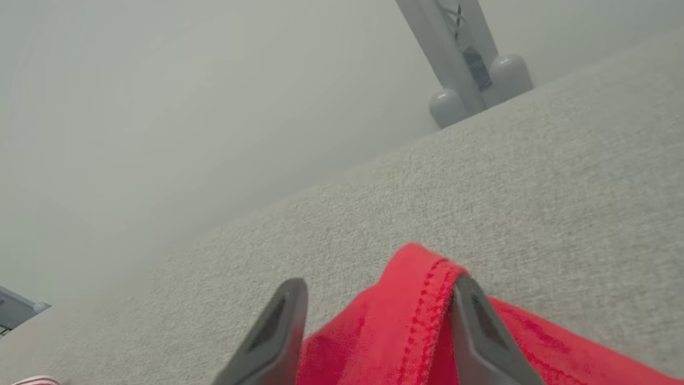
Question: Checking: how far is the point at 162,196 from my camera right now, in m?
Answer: 0.69 m.

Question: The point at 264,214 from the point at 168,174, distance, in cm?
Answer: 41 cm.

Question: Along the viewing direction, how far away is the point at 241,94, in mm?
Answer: 559 mm.

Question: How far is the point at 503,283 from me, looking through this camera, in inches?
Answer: 5 in.

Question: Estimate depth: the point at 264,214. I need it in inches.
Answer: 12 in.

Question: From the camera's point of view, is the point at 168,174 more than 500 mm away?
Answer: Yes.

